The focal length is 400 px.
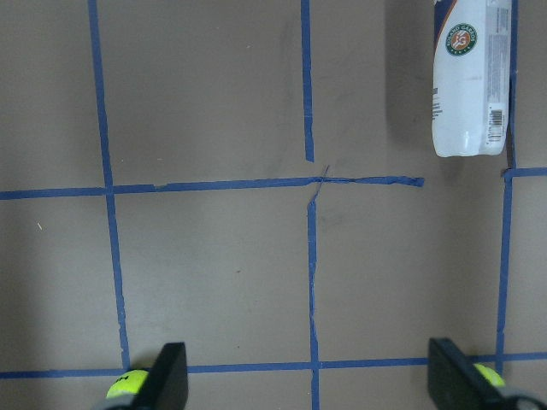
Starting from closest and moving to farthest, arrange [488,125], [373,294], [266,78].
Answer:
[488,125], [266,78], [373,294]

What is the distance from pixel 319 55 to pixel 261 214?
0.198 m

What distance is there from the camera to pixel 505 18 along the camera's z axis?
387mm

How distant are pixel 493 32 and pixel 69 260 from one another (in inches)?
21.03

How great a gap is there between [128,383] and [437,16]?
532mm

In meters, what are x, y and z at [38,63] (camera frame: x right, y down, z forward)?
(-0.275, -0.167, 0.460)

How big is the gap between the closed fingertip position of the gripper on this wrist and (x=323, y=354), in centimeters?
37.0

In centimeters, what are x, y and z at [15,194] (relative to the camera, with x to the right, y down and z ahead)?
(-31.5, -1.5, 48.1)

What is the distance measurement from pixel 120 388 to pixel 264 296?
197mm

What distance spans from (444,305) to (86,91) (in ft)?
1.655

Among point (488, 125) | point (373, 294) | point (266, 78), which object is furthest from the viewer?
point (373, 294)

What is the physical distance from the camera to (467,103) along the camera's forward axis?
0.397 metres

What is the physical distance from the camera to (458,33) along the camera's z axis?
1.288ft

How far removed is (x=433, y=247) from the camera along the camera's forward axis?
485mm

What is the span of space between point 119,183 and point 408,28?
38.3 centimetres

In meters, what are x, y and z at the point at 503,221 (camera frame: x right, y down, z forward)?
(0.278, 0.018, 0.481)

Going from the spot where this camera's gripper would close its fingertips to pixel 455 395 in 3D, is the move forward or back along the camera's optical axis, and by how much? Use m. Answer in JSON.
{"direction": "back", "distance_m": 0.038}

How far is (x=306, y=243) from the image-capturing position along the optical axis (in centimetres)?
48.6

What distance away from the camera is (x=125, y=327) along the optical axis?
501 mm

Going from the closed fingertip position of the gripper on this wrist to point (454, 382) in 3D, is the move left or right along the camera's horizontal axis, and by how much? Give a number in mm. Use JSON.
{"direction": "right", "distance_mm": 44}

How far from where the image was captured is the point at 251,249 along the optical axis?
48.7 cm

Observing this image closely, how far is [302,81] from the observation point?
461mm

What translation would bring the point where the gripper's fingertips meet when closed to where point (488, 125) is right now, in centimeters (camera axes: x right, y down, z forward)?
(20.1, -13.9, 23.5)

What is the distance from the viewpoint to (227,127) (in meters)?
0.469

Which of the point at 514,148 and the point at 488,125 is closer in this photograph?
the point at 488,125

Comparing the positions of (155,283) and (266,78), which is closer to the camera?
(266,78)

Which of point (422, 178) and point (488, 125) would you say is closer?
point (488, 125)
